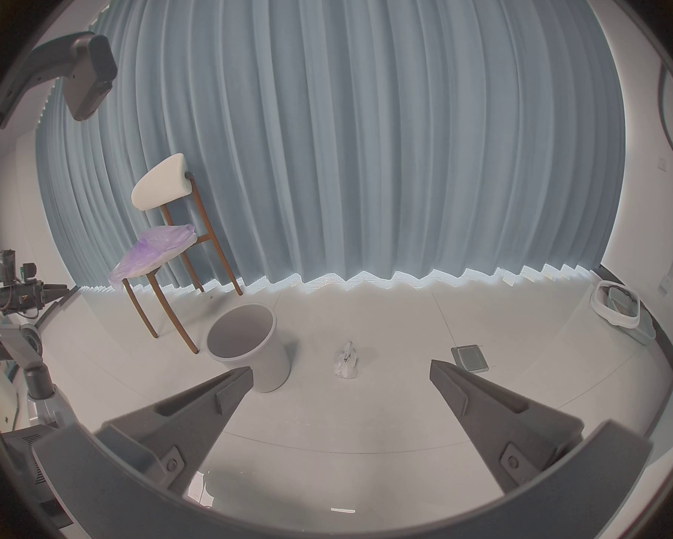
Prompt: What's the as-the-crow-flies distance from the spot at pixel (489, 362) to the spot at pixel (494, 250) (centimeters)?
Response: Approximately 62.7 centimeters.

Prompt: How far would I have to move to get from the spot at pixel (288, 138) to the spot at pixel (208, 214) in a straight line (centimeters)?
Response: Approximately 53.3 centimeters.

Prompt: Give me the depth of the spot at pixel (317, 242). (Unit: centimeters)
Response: Approximately 95.1 centimeters.

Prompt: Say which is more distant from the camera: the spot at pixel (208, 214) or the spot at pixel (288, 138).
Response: The spot at pixel (208, 214).

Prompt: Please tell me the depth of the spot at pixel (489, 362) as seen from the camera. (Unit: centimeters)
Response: Approximately 54.6 centimeters.

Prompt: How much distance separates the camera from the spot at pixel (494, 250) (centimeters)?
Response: Approximately 86.5 centimeters.

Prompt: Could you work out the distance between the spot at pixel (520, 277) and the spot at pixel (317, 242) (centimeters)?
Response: Approximately 131.4 centimeters.

